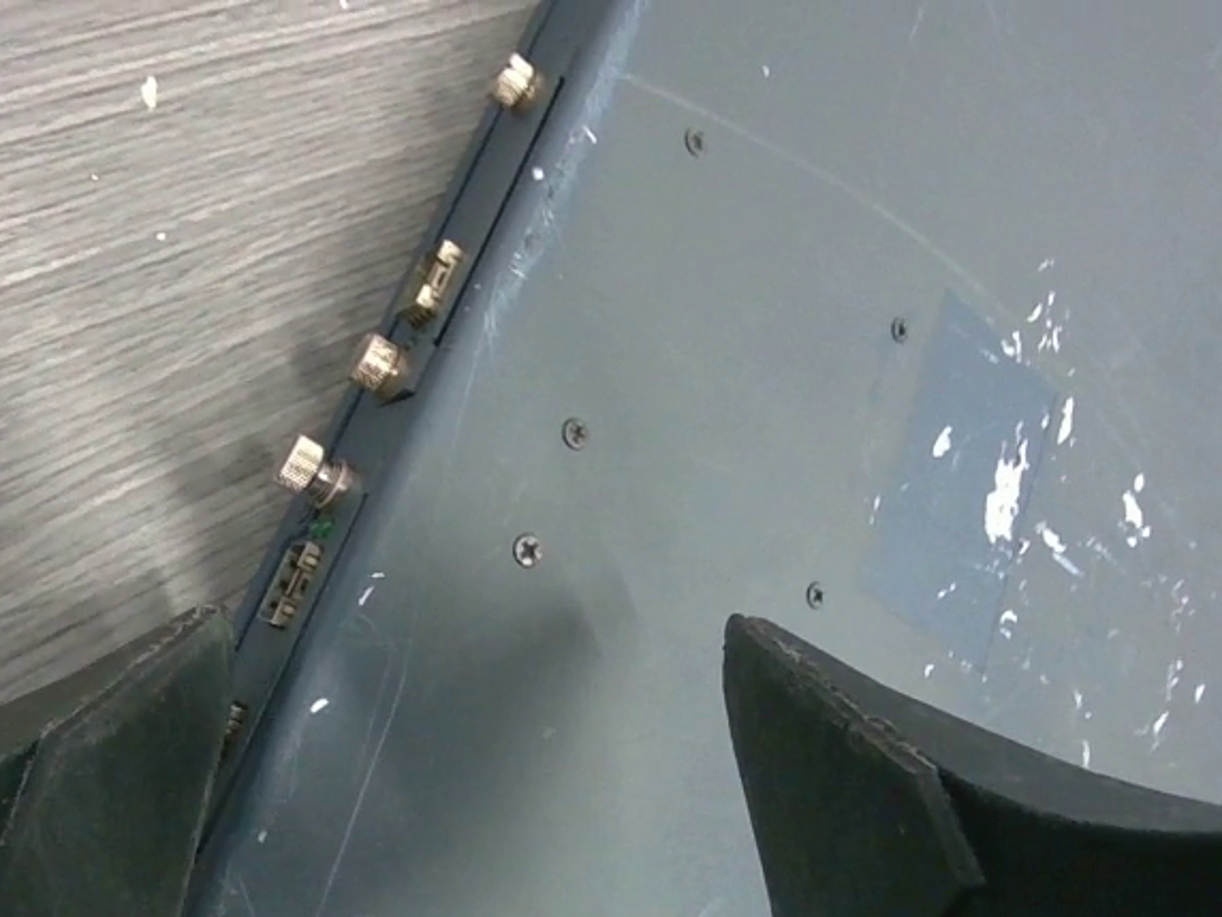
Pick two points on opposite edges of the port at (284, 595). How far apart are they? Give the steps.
Physical size ≈ 1.5 cm
Edge pixels: (271, 625), (310, 542)
Size in pixels = √((310 - 271)² + (625 - 542)²) = 92 px
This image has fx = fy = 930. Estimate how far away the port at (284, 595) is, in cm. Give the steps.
Depth = focal length × physical size / size in pixels = 930 × 1.5 / 92 = 15.2 cm
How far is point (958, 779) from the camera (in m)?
0.08
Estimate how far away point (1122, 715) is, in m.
0.26
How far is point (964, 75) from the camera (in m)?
0.23
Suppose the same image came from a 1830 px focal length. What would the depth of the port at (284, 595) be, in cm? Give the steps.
Depth = focal length × physical size / size in pixels = 1830 × 1.5 / 92 = 29.8 cm
